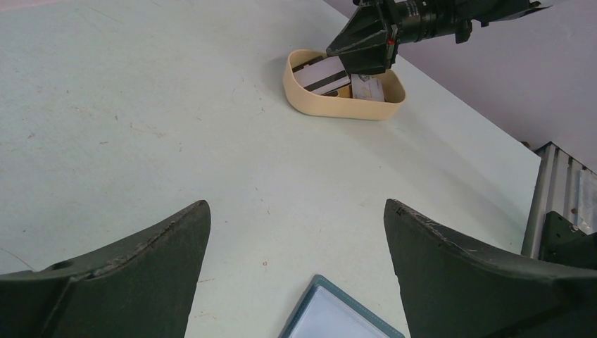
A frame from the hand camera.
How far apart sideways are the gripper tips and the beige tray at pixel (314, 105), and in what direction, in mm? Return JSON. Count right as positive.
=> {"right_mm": 22}
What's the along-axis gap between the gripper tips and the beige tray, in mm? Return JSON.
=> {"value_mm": 252}
